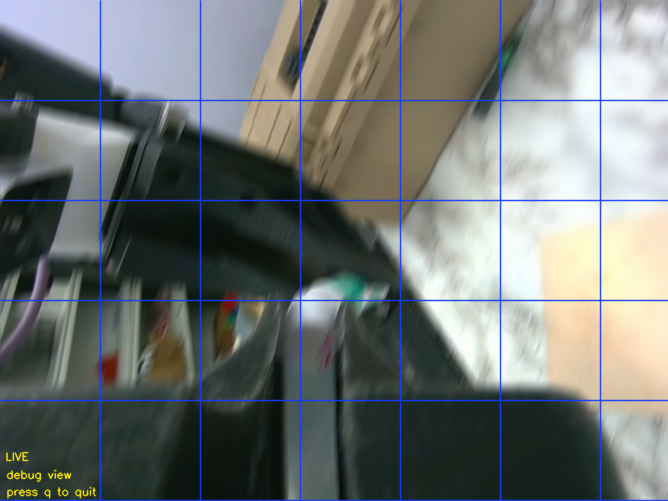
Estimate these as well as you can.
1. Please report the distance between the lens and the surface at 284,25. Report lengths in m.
0.520 m
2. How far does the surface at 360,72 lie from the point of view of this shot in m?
0.416 m
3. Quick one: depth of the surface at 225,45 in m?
0.652 m
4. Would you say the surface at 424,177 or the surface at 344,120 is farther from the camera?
the surface at 424,177
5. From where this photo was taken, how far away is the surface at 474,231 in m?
0.492 m
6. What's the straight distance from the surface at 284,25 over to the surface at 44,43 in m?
0.348 m
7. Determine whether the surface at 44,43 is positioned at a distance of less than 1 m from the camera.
yep
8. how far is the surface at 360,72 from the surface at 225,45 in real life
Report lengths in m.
0.347 m
